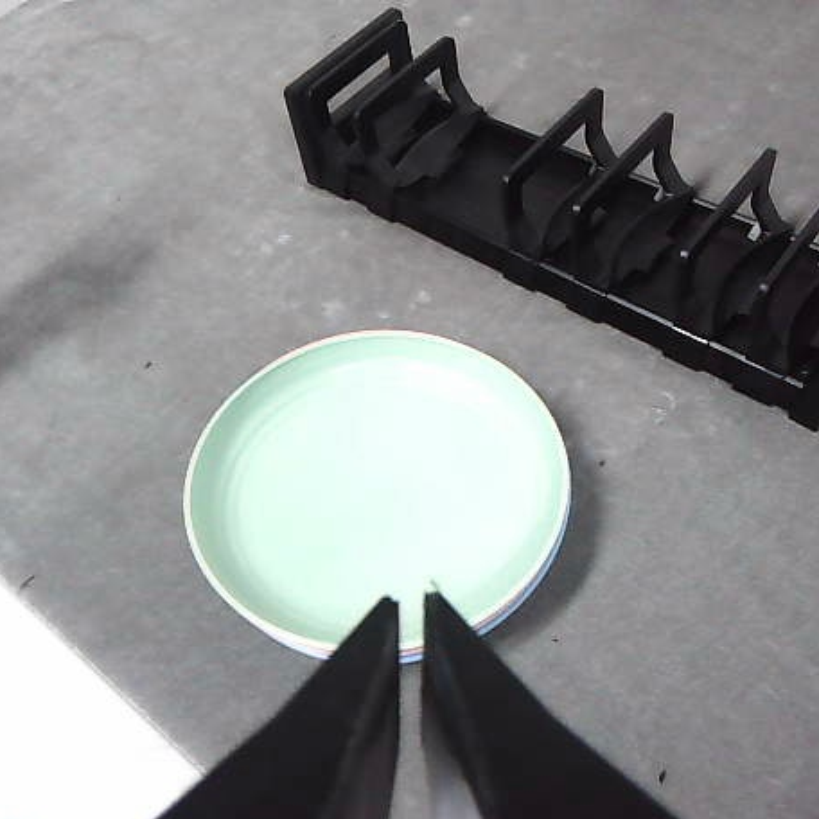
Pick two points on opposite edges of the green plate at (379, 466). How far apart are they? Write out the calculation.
Actual size ~ 20.2 cm
Opposite edges: (186, 486), (568, 502)
Apparent size = sqrt((568 - 186)**2 + (502 - 486)**2) = 382 px
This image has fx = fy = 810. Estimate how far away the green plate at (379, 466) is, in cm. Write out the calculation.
Distance = focal length * actual size / apparent size = 810 * 20.2 / 382 = 42.8 cm
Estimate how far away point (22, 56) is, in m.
0.782
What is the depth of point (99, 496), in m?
0.485
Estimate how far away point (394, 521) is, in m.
0.443
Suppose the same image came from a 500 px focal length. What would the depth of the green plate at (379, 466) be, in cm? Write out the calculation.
Distance = focal length * actual size / apparent size = 500 * 20.2 / 382 = 26.4 cm
